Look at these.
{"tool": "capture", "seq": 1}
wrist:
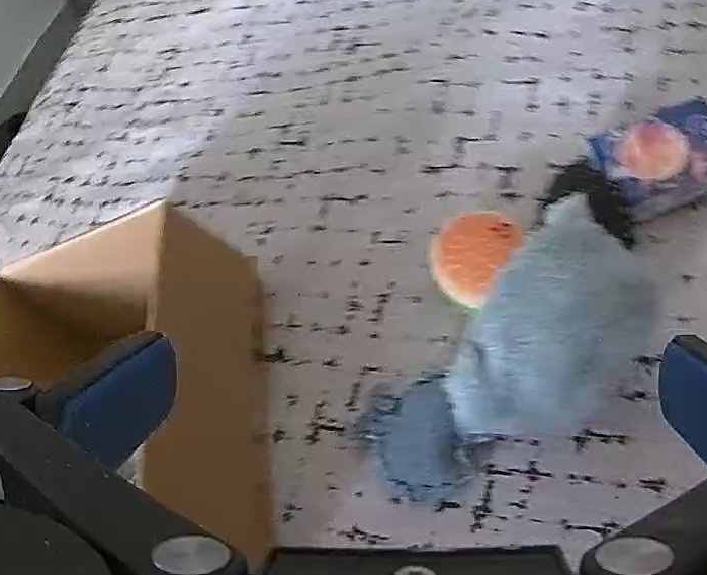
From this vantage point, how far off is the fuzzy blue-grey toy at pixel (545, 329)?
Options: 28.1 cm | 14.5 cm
28.1 cm
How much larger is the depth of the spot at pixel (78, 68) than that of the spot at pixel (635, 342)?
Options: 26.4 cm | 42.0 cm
42.0 cm
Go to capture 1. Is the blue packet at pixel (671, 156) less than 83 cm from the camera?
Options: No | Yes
Yes
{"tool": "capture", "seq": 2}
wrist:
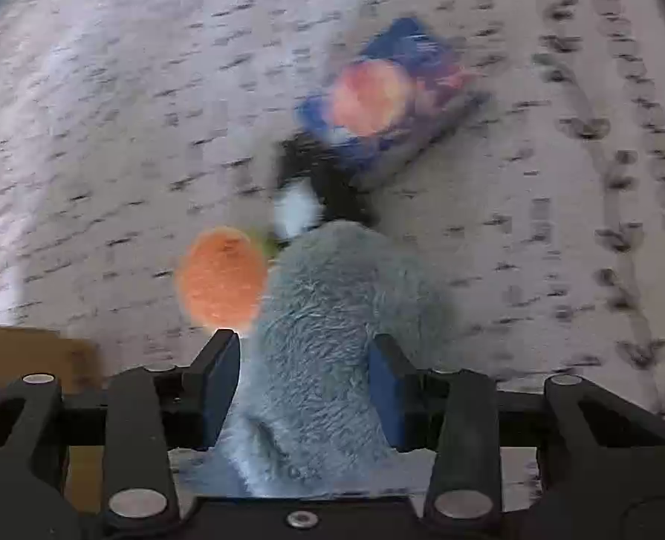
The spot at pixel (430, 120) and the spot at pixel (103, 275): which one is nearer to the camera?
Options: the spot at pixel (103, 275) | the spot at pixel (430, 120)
the spot at pixel (430, 120)
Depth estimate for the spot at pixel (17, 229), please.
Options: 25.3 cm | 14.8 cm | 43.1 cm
43.1 cm
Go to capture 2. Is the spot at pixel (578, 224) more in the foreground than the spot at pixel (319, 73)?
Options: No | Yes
Yes
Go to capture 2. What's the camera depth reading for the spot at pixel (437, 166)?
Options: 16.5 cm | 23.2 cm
23.2 cm
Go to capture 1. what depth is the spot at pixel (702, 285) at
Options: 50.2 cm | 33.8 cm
33.8 cm
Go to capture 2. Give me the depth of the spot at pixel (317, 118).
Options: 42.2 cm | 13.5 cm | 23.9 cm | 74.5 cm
23.9 cm
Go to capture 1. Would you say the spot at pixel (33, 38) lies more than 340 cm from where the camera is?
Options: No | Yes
No
